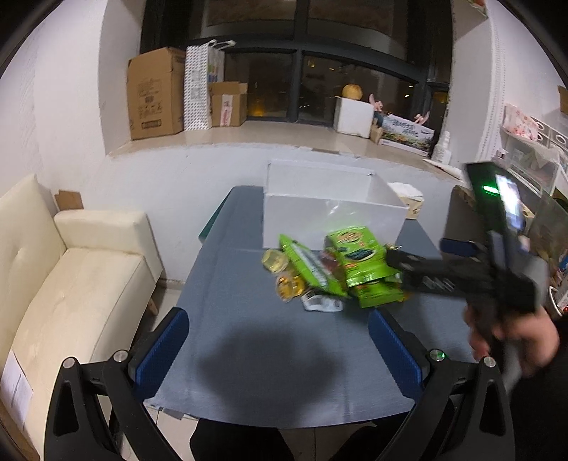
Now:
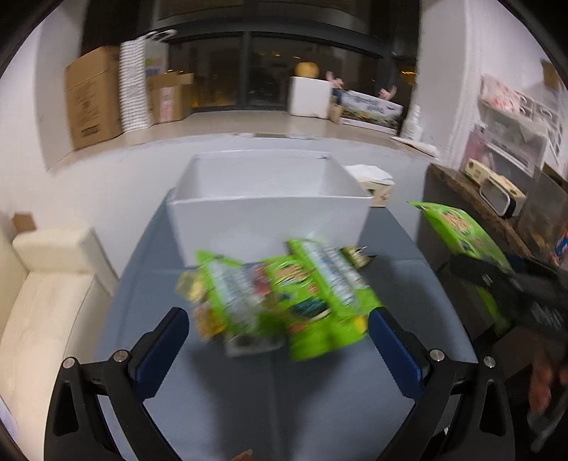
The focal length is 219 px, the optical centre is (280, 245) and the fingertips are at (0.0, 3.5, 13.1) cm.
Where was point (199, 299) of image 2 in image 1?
[282, 270]
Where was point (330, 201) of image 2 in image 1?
[377, 207]
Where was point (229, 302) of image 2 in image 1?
[312, 269]
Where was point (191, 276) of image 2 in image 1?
[274, 252]
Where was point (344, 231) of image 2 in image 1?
[386, 231]
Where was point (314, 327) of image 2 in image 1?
[371, 287]
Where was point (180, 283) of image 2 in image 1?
[266, 257]
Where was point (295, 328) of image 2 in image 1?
[358, 287]
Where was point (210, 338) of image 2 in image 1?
[289, 299]
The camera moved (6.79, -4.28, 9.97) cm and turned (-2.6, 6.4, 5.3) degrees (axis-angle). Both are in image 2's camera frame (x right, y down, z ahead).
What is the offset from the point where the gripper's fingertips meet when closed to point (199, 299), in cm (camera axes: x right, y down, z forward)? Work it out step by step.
Match in image 1: (282, 270)
Lens distortion: too large to triangulate
Estimated depth ≈ 26.8 cm
Right of the camera ≈ -10.6 cm
Down from the camera ≈ 7.1 cm
Offset = (right, down, depth) - fingertips = (-10.6, 7.1, 26.8) - (0.0, 3.5, 13.1) = (-10.6, 3.6, 13.7) cm
Would the fingertips close on that exact spot? no
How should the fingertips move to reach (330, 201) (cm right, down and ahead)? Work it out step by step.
Match in image 1: (377, 207)
Lens distortion: too large to triangulate
Estimated depth ≈ 28.7 cm
Right of the camera ≈ 6.8 cm
Down from the camera ≈ -6.0 cm
Offset = (right, down, depth) - fingertips = (6.8, -6.0, 28.7) - (0.0, 3.5, 13.1) = (6.8, -9.5, 15.6) cm
Would the fingertips close on that exact spot? no
